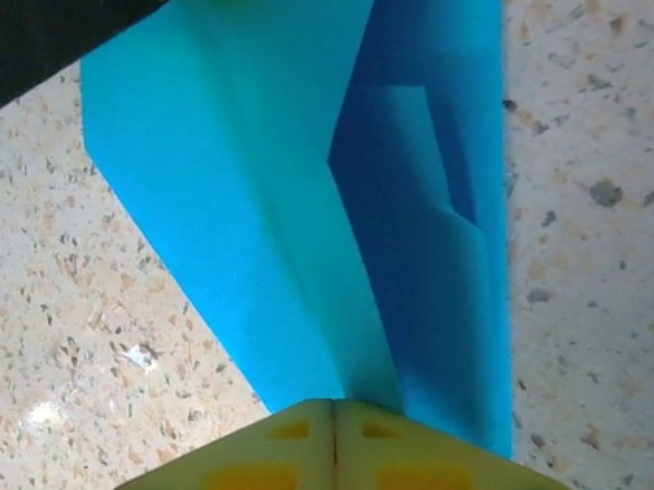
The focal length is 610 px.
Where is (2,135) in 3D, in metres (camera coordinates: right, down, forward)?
(-0.085, -0.029, 0.156)

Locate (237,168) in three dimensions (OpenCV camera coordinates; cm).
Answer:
(-1.6, -1.4, 10.8)

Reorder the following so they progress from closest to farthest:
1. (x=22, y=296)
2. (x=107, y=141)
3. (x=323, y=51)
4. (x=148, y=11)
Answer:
(x=148, y=11) < (x=323, y=51) < (x=107, y=141) < (x=22, y=296)

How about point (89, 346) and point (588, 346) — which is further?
point (89, 346)

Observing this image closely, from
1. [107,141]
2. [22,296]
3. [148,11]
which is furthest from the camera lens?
[22,296]

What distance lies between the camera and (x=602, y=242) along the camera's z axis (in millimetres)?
78

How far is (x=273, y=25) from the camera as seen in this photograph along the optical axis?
0.324 feet

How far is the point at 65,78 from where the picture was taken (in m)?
0.138

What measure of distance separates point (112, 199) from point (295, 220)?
5.3cm

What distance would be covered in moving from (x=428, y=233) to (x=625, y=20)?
0.038m

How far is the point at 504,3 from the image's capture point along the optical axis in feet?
0.266

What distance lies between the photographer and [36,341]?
15.5cm

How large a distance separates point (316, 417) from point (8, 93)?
0.188ft

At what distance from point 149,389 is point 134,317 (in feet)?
0.052

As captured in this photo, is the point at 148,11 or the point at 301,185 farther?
the point at 301,185

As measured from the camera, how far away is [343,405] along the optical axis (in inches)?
3.50

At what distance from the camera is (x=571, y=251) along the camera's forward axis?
3.15 inches

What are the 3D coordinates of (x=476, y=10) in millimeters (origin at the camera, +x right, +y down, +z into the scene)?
(21, -32, 82)

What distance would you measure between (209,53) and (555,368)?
0.077m

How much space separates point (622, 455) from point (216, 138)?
3.18 inches

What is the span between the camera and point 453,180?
8.7cm

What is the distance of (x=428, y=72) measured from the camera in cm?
8.6

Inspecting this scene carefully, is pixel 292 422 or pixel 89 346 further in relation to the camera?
pixel 89 346
